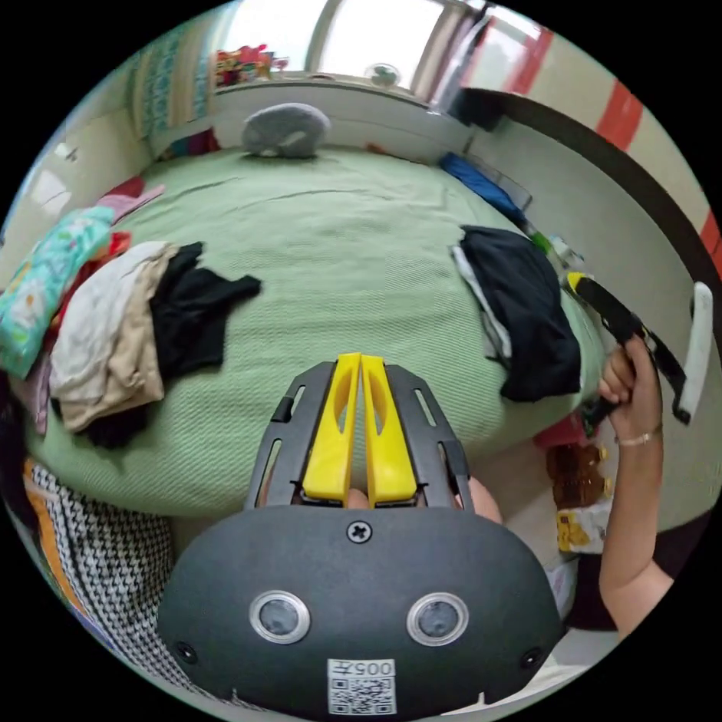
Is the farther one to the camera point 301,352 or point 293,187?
point 293,187

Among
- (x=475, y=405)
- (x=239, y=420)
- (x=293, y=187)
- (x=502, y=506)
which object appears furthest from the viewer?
(x=502, y=506)

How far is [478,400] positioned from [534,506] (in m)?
1.091

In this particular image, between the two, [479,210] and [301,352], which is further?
[479,210]

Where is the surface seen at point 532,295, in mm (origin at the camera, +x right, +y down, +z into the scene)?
(363, -144, 356)

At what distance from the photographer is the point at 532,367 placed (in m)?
0.329

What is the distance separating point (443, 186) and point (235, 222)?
106.7cm

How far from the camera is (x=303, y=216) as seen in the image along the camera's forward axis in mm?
472

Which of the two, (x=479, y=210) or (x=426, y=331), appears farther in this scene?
(x=479, y=210)

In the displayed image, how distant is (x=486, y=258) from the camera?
41.3 centimetres

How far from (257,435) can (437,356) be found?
318 mm

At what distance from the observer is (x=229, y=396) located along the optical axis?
278mm

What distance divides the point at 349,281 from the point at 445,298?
0.670 feet

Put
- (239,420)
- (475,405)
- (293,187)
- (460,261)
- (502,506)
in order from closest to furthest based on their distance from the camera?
(239,420)
(475,405)
(460,261)
(293,187)
(502,506)

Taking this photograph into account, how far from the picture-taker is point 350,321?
362 mm

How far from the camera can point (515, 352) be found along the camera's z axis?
333 mm

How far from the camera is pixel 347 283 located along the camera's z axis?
15.60 inches

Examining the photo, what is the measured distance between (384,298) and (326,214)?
1.043 feet

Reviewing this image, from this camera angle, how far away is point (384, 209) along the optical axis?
1.851 feet

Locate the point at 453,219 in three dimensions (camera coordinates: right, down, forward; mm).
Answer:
(341, -530, 656)

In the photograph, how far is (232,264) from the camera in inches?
14.17

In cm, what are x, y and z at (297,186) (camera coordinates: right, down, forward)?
(-21.7, -59.6, 57.4)

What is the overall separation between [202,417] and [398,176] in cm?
119.9
